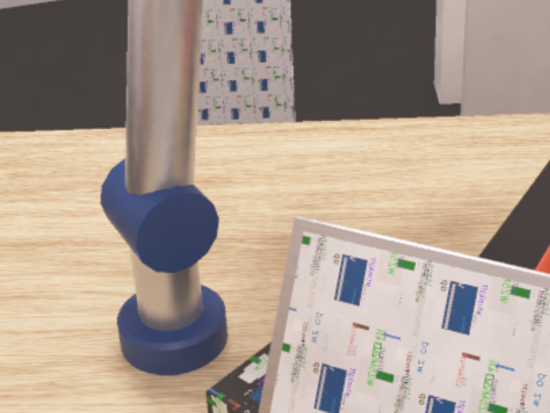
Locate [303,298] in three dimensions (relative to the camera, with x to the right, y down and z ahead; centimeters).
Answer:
(2.0, 6.4, 71.1)

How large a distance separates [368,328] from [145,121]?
0.747ft

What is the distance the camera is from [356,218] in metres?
1.051

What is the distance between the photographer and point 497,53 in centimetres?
251.9

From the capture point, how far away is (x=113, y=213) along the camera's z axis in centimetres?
81.5

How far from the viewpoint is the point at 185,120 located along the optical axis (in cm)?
76.5

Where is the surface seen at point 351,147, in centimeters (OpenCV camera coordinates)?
(8.9, -6.9, 117.7)

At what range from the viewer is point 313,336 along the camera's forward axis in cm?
70.8

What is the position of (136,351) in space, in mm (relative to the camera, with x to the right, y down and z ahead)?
(-116, 121, 853)

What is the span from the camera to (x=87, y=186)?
113.0cm

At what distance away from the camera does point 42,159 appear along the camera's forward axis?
3.898 feet

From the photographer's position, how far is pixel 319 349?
0.706 meters

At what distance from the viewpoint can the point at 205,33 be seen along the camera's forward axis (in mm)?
2341
